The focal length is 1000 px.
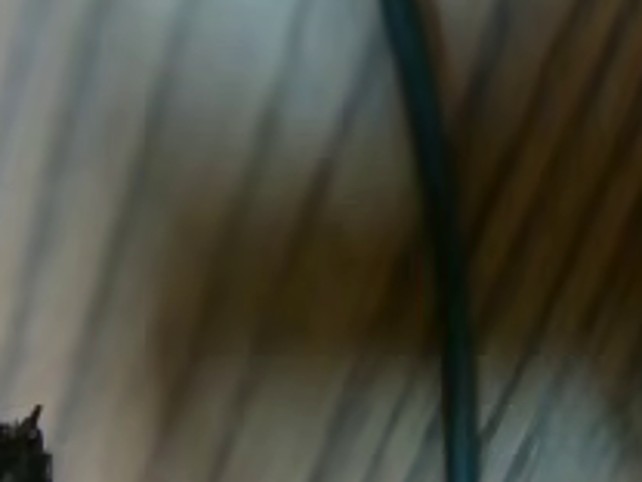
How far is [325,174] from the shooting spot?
4.60 inches

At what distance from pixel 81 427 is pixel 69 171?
0.110ft

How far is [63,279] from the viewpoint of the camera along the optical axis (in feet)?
0.428

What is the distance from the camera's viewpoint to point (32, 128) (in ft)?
0.409

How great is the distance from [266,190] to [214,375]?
0.025 m

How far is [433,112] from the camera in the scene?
4.34 inches

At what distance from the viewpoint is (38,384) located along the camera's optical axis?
137 mm

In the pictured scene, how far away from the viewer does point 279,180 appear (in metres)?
0.118

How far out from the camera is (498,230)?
11.3 centimetres

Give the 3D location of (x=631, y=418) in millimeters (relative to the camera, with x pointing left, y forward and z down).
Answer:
(-37, 117, 21)

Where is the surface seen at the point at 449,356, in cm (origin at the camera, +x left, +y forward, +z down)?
(-1.5, 12.0, 1.4)

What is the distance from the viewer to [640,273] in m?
0.110

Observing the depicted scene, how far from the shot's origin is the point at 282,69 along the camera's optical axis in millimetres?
114

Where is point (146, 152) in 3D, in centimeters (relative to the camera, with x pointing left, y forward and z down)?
(1.9, 12.2, -1.0)

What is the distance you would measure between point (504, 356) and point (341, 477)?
2.7cm

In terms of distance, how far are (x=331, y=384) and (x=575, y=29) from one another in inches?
2.05

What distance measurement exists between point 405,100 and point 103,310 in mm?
46
